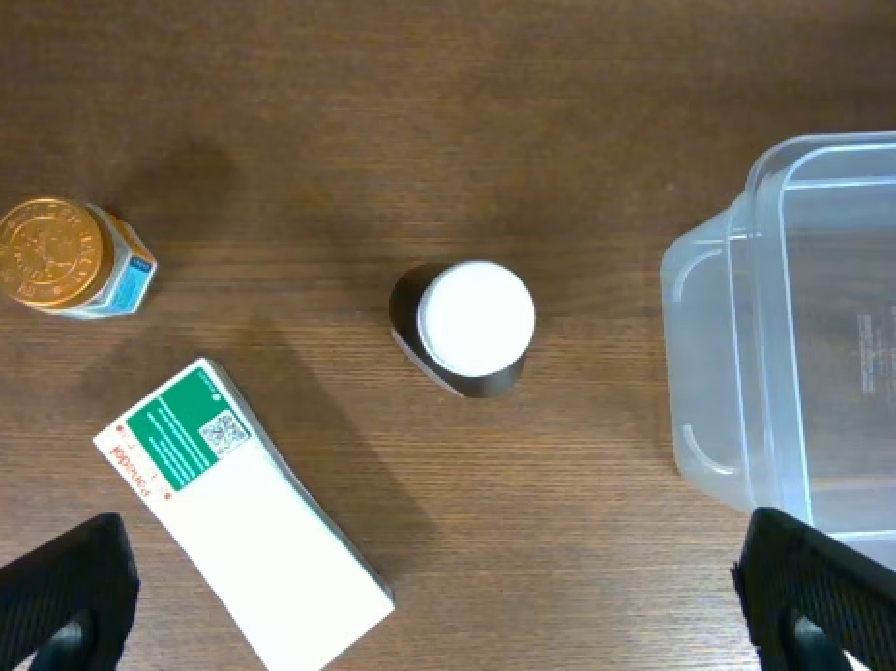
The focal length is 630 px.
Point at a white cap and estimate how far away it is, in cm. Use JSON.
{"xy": [477, 310], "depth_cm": 16.0}
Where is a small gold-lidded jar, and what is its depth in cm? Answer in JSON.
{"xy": [74, 265], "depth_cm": 21.4}
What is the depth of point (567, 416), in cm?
27.3
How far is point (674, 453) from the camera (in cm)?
27.5
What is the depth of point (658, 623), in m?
0.268
